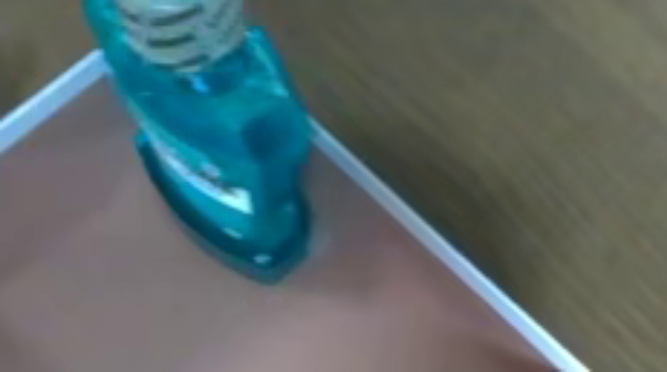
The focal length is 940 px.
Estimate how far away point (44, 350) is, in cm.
35.7
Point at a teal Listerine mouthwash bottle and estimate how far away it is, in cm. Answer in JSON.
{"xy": [200, 76], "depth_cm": 25.1}
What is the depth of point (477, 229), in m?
0.41
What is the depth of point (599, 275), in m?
0.41
